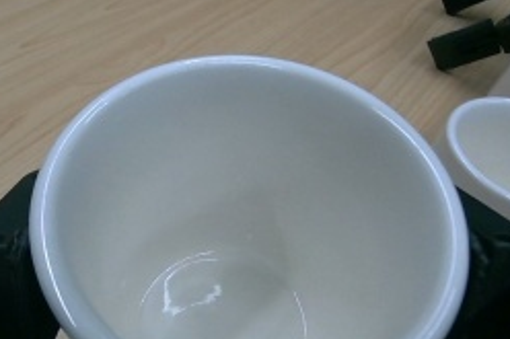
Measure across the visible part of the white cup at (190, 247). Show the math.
Actual size ≈ 7.2 cm
Edge pixels: (38, 269), (462, 209)
Size in pixels = sqrt((462 - 38)^2 + (269 - 209)^2) = 428 px
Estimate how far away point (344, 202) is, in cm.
10.0
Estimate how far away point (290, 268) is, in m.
0.12
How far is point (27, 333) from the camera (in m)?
0.08
